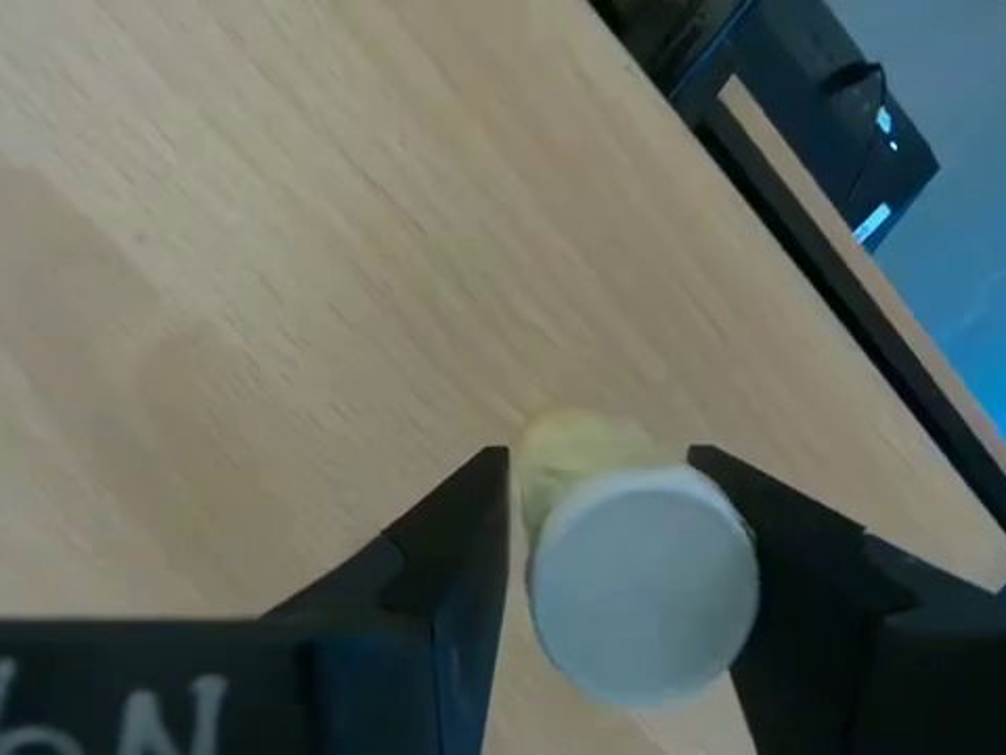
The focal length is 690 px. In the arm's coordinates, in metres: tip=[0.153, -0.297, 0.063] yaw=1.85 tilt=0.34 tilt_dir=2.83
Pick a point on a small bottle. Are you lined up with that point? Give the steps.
Small bottle: pixel (631, 565)
Spot straight below the gripper: (591, 491)
Gap right in the picture ≈ -0.005 m, after correcting for the viewing angle (in raw pixels, the point is right of the landing spot)
Gap up in the picture ≈ 0.000 m
Picture right, in the arm's axes = (cos(yaw), sin(yaw)) = (cos(1.85), sin(1.85)) = (-0.276, 0.961)
Picture up, in the arm's axes = (-sin(yaw), cos(yaw)) = (-0.961, -0.276)
Move = gap right × picture right + gap up × picture up = -0.005 × (-0.276, 0.961) + 0.000 × (-0.961, -0.276) = (0.001, -0.005) m
Goal = tip + move = (0.153, -0.297) + (0.001, -0.005) = (0.154, -0.302) m
Distance to move = √(0.001² + (-0.005)²) = 0.005 m
Lined up (within 0.02 m)? 0.005 < 0.02, so yes
